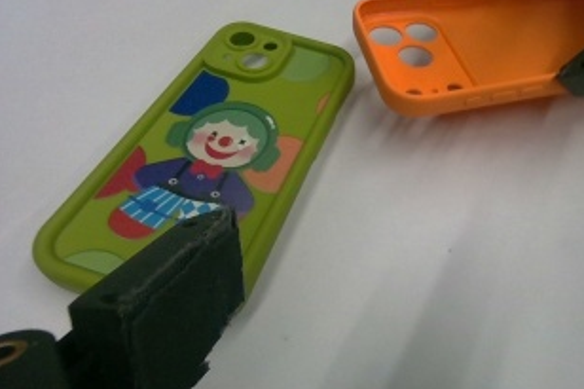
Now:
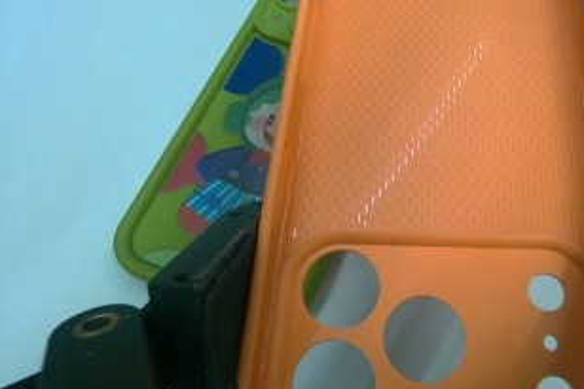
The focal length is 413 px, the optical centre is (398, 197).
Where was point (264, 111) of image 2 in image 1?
[207, 128]
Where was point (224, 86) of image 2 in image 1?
[170, 108]
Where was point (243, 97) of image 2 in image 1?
[188, 117]
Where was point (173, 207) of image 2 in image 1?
[105, 212]
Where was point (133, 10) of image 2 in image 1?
[86, 51]
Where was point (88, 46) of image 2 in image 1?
[34, 79]
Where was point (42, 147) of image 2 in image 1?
out of view
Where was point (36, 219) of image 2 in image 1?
out of view
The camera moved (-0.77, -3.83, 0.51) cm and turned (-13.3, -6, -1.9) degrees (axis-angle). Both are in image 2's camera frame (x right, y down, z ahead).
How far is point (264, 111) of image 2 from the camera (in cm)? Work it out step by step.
Match in image 1: (207, 128)
Lens distortion: small
With the camera's turn undone = (207, 128) rotated by (13.3, 6, 1.9) degrees = (250, 23)
Disparity in y = 23 - 111 = -88 px
Pixels from centre = 23 - 197 = -174 px
Depth = (focal length * move down - pixels from centre * move ahead) / disparity = (413 * (-3.83) - (-174) * 0.51) / (-88) = (-1581.79 - (-88.74)) / (-88) = -1493.05 / (-88) = 17.0 cm
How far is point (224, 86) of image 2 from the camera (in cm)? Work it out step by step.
Match in image 1: (170, 108)
Lens distortion: small
With the camera's turn undone = (170, 108) rotated by (13.3, 6, 1.9) degrees = (213, 1)
Disparity in y = 1 - 86 = -85 px
Pixels from centre = 1 - 197 = -196 px
Depth = (focal length * move down - pixels from centre * move ahead) / disparity = (413 * (-3.83) - (-196) * 0.51) / (-85) = (-1581.79 - (-99.96)) / (-85) = -1481.83 / (-85) = 17.4 cm
